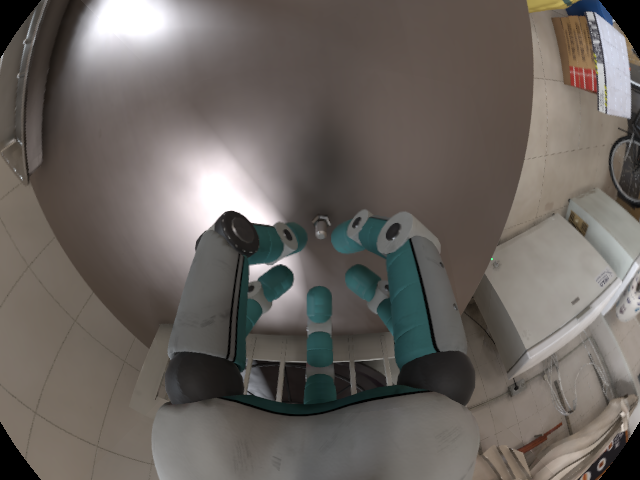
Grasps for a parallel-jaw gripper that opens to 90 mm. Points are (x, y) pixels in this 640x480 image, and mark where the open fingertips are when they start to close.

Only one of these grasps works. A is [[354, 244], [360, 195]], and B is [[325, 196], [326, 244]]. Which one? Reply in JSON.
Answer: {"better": "B", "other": "misses"}

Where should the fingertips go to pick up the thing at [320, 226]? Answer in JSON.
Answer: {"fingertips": [[302, 222], [338, 221]]}

